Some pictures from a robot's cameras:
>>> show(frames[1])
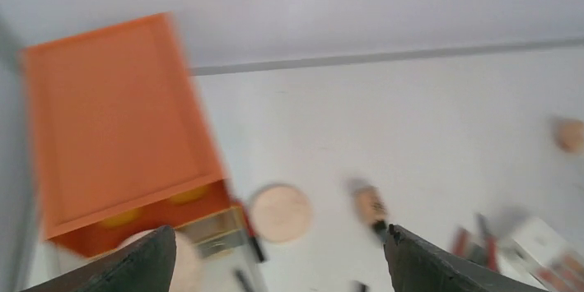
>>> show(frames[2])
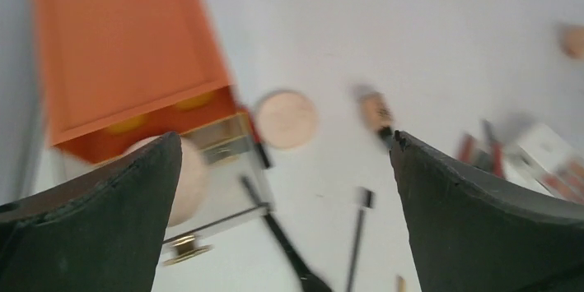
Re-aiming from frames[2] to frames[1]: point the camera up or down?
up
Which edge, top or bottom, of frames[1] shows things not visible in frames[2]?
top
